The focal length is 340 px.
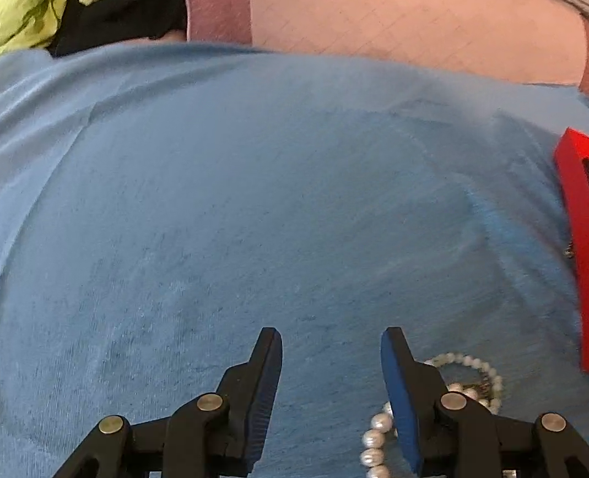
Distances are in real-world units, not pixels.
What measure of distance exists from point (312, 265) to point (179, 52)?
14.19 inches

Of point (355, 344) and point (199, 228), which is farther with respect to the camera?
point (199, 228)

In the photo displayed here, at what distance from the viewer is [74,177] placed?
235 millimetres

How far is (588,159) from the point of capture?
0.197 m

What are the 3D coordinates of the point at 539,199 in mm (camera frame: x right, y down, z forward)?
(218, -38, 243)

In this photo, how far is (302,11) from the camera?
398 mm

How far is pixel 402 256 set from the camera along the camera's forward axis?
0.660 ft

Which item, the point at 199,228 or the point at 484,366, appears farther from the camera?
the point at 199,228

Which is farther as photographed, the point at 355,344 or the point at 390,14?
the point at 390,14

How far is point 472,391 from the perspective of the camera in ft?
0.470

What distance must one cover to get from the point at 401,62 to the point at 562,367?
16.90 inches

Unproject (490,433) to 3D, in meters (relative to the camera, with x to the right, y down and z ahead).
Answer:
(0.043, 0.044, 0.057)

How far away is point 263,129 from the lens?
27.9cm

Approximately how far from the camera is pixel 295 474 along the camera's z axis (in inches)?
4.86

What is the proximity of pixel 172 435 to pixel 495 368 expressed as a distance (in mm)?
169

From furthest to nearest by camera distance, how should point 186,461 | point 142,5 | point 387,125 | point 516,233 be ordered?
point 142,5
point 387,125
point 516,233
point 186,461

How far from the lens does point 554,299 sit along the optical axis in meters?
0.181

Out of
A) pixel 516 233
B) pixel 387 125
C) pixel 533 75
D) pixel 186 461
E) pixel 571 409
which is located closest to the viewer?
pixel 186 461

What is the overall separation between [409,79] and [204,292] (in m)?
0.356

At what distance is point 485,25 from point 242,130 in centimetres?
44.2

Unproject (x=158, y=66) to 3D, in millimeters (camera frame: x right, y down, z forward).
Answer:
(-174, -213, 358)

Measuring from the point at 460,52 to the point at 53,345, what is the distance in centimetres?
60.2

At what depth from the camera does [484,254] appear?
204mm
